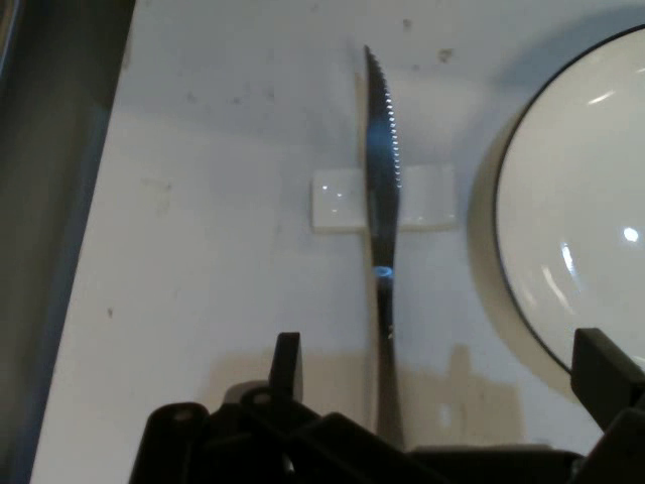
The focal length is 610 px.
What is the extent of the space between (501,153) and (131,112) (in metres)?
0.213

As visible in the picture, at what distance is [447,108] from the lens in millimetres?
329

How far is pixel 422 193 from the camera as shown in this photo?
12.21 inches

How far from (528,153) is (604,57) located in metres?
0.056

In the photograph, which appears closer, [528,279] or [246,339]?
[528,279]

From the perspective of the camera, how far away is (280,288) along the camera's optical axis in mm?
333

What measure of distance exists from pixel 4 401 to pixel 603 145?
22.97 inches

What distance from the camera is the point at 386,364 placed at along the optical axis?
31.8cm

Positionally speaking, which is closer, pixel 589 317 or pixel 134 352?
pixel 589 317

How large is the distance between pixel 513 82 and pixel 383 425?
192mm

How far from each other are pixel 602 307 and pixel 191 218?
0.221 m

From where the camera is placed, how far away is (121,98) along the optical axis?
14.36 inches

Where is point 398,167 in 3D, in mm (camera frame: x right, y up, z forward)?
(39, 38, 314)

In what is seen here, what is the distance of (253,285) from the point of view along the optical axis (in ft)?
1.104

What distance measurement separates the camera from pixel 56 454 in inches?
13.58

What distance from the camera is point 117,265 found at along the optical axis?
352mm

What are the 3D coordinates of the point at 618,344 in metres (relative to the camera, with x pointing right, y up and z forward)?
(0.142, -0.050, 0.296)

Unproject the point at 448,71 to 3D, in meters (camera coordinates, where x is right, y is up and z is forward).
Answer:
(0.068, 0.092, 0.331)

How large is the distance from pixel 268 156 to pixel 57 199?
37.6 centimetres

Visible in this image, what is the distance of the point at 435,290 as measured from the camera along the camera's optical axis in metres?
0.318

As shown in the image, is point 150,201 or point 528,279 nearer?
point 528,279
